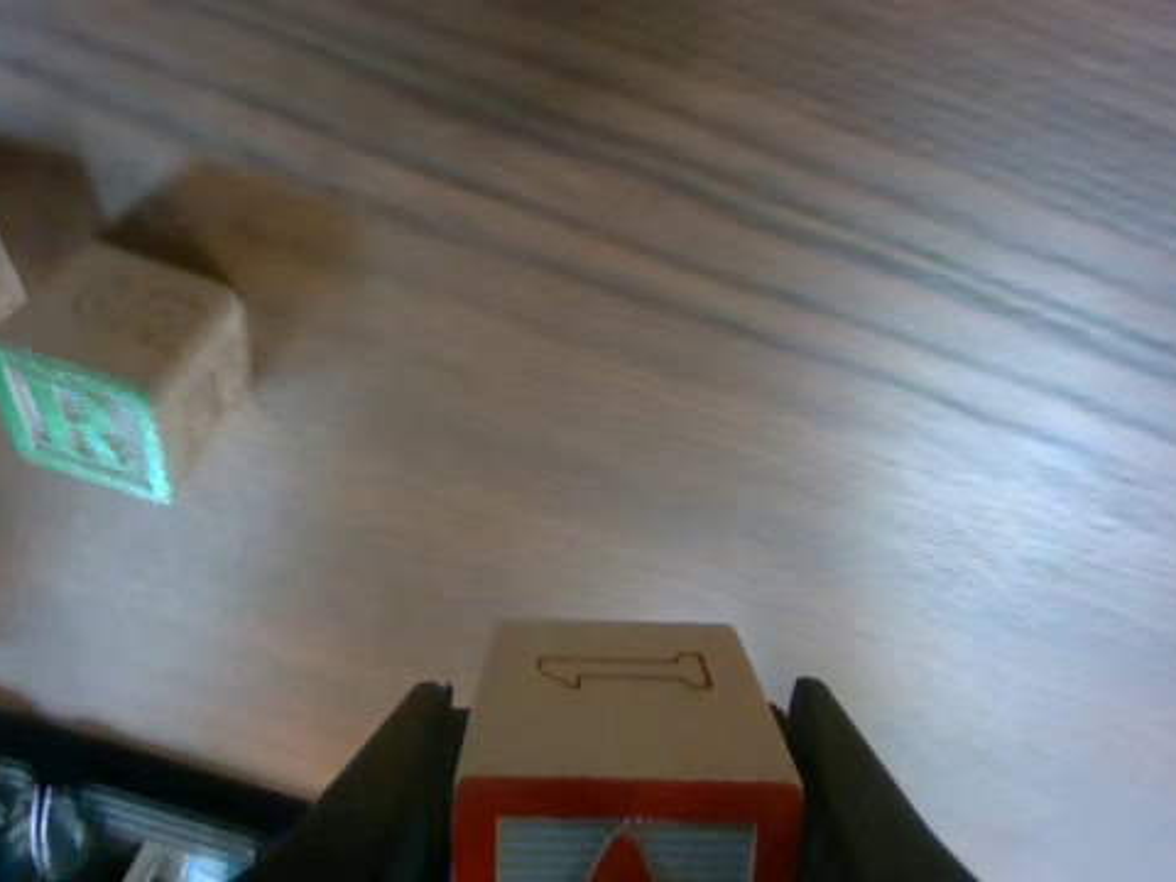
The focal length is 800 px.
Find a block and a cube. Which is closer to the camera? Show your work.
Block: at (116, 363), depth ≈ 13.2 cm
Cube: at (625, 772), depth ≈ 6.8 cm
Comparison: 6.8 < 13.2
Answer: cube
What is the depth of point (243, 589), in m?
0.233
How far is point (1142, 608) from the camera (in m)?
0.161
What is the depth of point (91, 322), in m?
0.136
